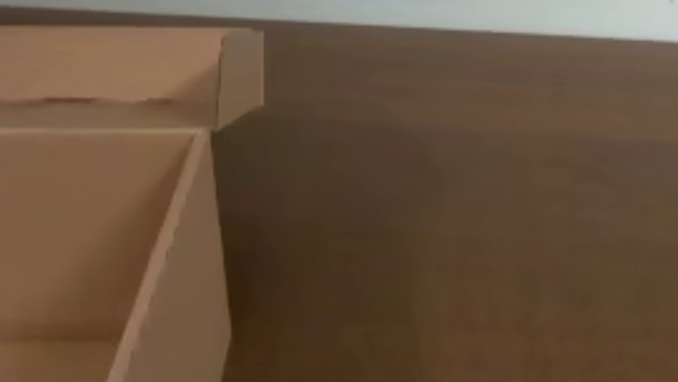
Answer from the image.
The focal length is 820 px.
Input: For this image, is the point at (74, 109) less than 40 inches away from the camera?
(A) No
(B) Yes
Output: B
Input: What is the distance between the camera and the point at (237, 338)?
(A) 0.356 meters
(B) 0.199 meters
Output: A
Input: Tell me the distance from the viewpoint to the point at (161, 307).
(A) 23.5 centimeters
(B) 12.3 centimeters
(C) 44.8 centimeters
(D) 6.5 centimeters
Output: A
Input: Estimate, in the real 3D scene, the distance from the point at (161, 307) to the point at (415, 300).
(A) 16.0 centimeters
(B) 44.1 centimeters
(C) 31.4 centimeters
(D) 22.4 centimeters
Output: A
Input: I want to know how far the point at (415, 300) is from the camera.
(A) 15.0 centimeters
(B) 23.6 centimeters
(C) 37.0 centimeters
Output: C
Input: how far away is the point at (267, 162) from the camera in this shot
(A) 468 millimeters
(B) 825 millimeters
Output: A
